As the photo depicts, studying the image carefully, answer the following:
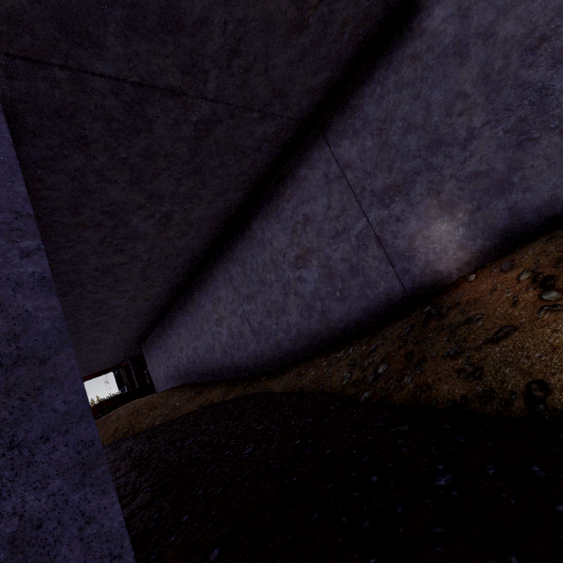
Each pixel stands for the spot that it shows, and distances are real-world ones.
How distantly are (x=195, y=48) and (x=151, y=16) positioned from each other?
43cm

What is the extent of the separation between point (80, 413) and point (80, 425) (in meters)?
0.05

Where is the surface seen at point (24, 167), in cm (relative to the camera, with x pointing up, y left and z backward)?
(119, 268, -293)

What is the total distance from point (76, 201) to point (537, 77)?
5104 millimetres

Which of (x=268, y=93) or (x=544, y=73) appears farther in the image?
(x=268, y=93)

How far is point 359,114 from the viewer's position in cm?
373

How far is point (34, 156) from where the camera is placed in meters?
2.86

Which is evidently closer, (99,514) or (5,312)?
(99,514)

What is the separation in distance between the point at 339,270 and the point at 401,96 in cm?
238

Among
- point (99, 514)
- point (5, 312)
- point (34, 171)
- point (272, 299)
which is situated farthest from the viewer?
point (272, 299)

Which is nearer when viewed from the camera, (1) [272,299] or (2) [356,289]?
(2) [356,289]

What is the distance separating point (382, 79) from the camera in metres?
3.42

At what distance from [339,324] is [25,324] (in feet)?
13.5

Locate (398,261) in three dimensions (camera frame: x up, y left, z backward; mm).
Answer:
(264, -1556, -3758)

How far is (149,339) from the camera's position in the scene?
14.3m

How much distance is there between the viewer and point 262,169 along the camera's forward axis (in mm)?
4758

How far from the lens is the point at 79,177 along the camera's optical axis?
3.34 metres

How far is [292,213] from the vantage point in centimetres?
502

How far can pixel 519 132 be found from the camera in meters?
2.62

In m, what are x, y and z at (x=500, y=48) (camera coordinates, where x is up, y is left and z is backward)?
(2.15, -2.02, -2.60)

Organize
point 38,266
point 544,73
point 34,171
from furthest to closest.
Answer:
1. point 34,171
2. point 544,73
3. point 38,266

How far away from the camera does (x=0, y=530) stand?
1.03 metres

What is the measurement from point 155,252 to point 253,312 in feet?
8.28
